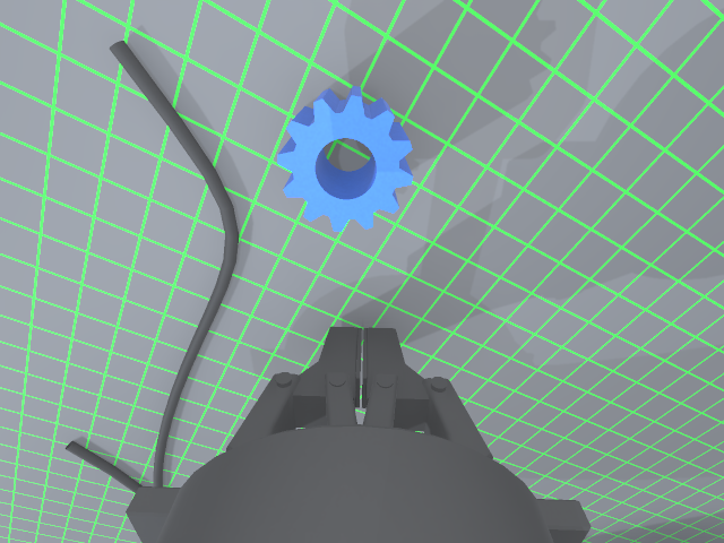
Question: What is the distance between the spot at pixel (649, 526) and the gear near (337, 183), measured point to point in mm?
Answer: 265 mm

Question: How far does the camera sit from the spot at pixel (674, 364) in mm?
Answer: 144 mm

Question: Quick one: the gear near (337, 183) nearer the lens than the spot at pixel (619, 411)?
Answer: yes

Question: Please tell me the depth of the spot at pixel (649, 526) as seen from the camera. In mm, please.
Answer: 209 mm

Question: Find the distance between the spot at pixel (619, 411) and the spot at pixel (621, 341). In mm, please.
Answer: 42 mm

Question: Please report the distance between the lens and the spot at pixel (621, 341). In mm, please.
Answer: 137 mm

